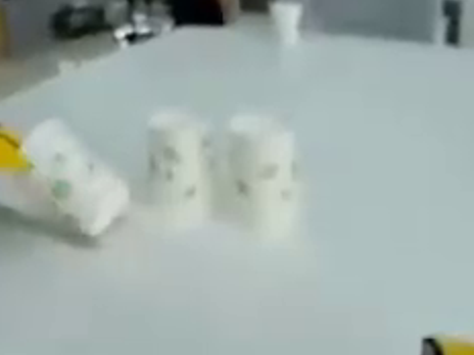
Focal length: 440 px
[request] Suppose a cable pulls the small white cup at <287, 15> and the paper cup at <86, 192> toward the lens at the same speed. Does the small white cup at <287, 15> arrive first?
1. no
2. yes
[reply] 1
[request] Suppose a depth sensor's output is colored so far things are bright and near things are dark. Which of the small white cup at <287, 15> or the paper cup at <86, 192> shows up brighter?
1. the small white cup
2. the paper cup
[reply] 1
[request] To help a person at the camera spot the small white cup at <287, 15>, should I tell them it's right or left of the paper cup at <86, 192>?
1. right
2. left
[reply] 1
